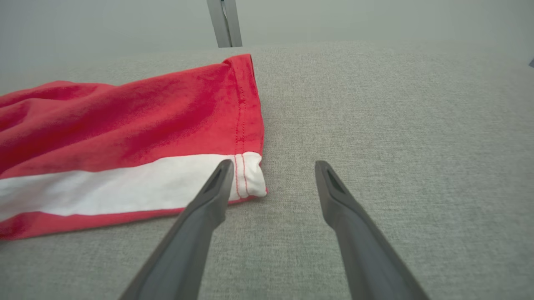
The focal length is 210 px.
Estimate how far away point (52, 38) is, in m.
0.638
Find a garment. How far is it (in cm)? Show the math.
Location: (114, 150)
Opposite edges: (117, 86), (137, 219)
Size in the image = sqrt((137 - 117)**2 + (219 - 86)**2) = 134 px
Real size ~ 9.2 cm
Depth = focal length * real size / size in the image = 210 * 9.2 / 134 = 14.4 cm
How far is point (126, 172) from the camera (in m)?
0.142
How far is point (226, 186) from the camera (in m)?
0.092
